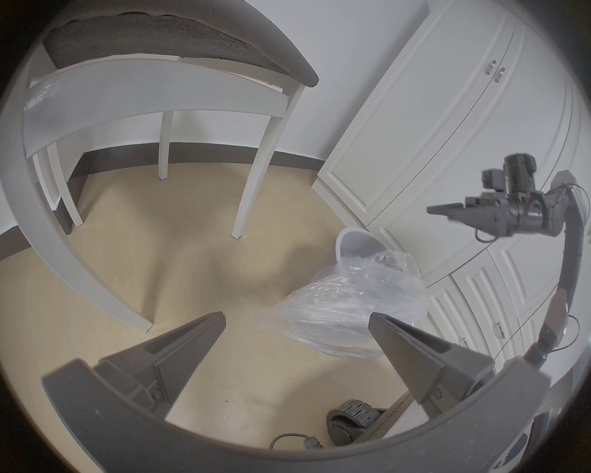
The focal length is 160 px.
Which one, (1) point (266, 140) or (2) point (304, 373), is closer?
(1) point (266, 140)

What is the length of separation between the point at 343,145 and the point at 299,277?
66.5 centimetres

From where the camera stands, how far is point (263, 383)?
264 millimetres

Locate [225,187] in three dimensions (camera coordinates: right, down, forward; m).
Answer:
(-0.273, -0.194, 0.586)

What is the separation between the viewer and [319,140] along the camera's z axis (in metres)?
0.921

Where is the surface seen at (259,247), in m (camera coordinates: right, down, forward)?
(-0.109, 0.031, 0.494)

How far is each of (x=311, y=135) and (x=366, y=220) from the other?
0.593 meters

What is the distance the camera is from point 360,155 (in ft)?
2.194

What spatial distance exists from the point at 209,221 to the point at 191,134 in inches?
15.08

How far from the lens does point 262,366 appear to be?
287 mm

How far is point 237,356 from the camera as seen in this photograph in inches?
11.06

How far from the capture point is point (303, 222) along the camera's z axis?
679 millimetres

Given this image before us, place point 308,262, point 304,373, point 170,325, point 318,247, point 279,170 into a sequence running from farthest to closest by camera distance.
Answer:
point 279,170 → point 318,247 → point 308,262 → point 304,373 → point 170,325

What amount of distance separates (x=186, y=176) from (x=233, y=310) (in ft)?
1.734

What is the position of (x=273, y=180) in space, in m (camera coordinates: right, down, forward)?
(-0.108, -0.286, 0.782)

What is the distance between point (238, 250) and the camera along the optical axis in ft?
1.467

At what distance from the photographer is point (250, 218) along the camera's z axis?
0.550 m

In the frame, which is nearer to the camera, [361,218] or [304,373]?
[304,373]

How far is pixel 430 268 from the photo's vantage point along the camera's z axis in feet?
1.798

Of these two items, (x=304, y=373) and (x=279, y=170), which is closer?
(x=304, y=373)

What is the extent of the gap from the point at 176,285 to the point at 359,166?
82.4 cm

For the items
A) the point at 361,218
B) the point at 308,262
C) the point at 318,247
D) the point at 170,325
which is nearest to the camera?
the point at 170,325

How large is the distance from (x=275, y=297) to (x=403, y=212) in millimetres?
606
